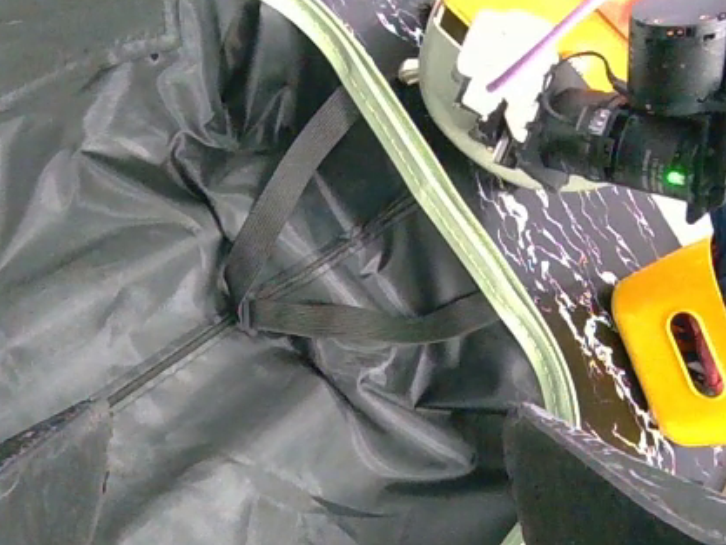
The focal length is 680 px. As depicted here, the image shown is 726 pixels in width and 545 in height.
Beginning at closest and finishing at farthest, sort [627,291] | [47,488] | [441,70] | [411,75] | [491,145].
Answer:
[47,488]
[491,145]
[441,70]
[411,75]
[627,291]

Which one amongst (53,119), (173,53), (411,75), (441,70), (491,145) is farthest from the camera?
(411,75)

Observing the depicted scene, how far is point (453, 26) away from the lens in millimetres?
570

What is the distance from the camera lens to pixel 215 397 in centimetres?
41.2

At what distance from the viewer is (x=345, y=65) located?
44.8 cm

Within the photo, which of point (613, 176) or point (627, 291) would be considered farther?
point (627, 291)

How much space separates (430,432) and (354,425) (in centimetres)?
5.8

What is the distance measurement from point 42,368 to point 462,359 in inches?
10.82

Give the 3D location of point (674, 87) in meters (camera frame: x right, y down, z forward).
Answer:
(0.173, -0.102, 0.400)

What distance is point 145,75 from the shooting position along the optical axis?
42.7 cm

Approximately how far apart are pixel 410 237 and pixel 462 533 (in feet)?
0.643

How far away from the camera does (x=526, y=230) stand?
0.687 metres

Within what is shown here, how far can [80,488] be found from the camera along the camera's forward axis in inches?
4.93

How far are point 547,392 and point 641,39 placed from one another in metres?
0.217

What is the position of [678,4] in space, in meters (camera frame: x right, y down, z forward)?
(0.170, -0.144, 0.392)

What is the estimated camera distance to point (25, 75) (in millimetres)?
353

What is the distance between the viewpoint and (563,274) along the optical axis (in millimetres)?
696

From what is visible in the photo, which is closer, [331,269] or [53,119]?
[53,119]

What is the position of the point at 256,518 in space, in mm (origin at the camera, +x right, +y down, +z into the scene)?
(-62, 144, 385)

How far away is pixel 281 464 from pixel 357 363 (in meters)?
0.084

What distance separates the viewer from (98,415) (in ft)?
0.455

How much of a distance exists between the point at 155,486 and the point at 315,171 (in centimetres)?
23.9

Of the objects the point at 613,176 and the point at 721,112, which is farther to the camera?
the point at 613,176
